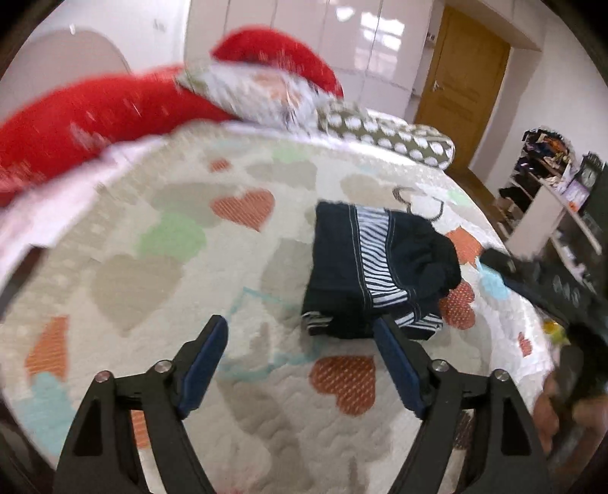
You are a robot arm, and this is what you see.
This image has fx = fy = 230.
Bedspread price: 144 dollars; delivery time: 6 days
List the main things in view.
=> bed, heart-patterned quilt, pillows, folded dark garment, door, cabinets, shelves, gripper
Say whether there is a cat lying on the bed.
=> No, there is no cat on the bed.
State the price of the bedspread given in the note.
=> The bedspread costs 144 dollars.
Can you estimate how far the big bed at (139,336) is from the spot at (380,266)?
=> 22.6 centimeters
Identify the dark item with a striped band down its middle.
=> It is a folded piece of clothing.
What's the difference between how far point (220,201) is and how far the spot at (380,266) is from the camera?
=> 10.9 centimeters
